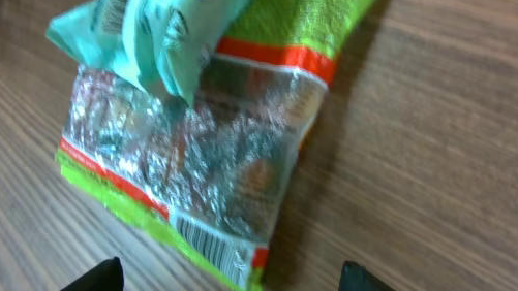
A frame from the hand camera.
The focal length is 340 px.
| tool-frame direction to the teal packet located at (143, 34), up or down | up |
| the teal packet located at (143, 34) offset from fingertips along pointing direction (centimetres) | 4.7 |
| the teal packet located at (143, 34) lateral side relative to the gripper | left |
